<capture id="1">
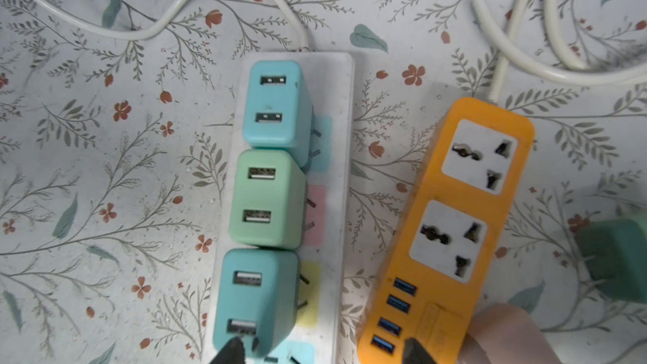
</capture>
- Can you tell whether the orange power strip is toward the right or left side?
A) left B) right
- B) right
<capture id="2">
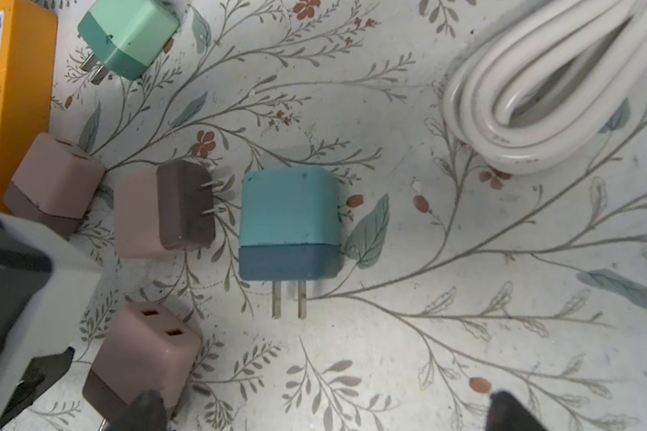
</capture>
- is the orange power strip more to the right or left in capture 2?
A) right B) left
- B) left
